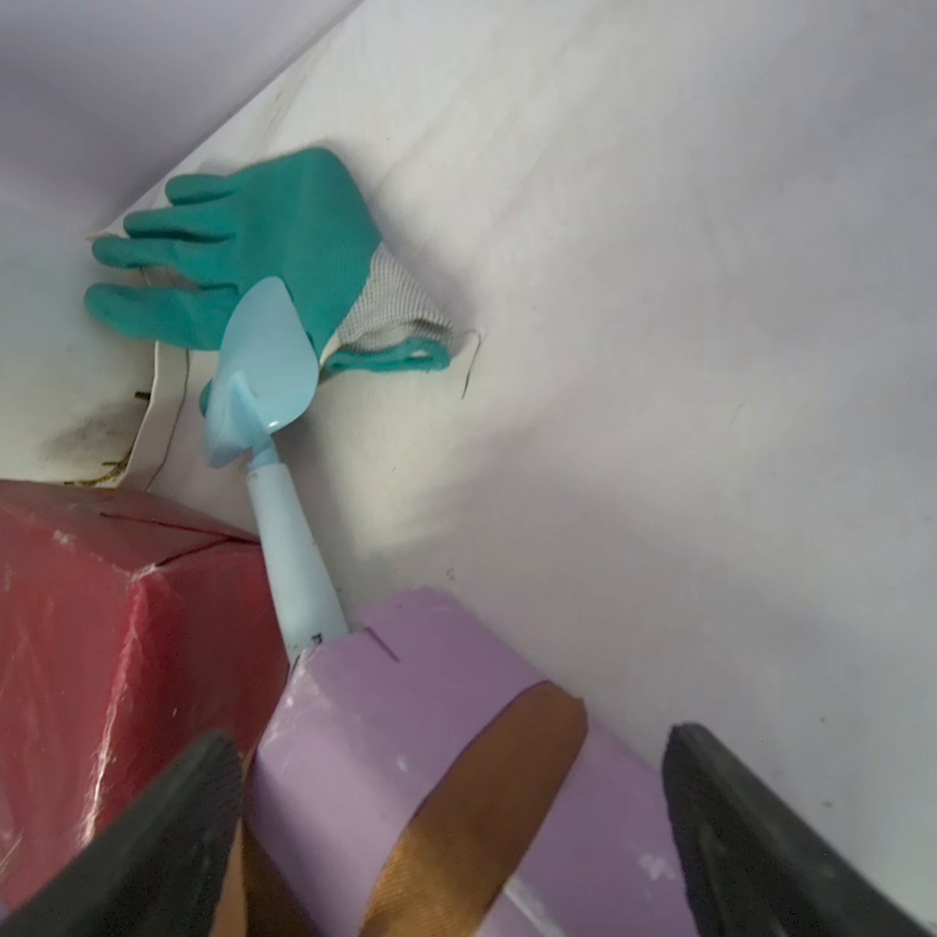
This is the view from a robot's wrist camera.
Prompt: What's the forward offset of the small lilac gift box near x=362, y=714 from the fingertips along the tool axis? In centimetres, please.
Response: I'd say 2.0cm.

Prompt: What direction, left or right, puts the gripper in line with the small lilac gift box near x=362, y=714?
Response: Left.

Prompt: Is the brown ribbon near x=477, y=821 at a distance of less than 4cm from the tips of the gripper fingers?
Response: yes

